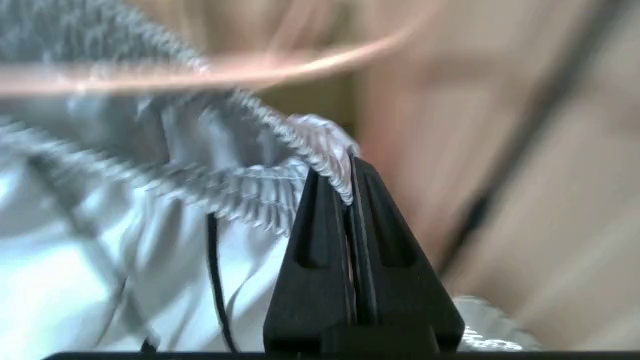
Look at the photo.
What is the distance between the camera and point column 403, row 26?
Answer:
55 cm.
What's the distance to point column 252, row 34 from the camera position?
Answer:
62 cm.
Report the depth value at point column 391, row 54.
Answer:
59 cm.
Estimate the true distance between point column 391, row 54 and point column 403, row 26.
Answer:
5 cm.
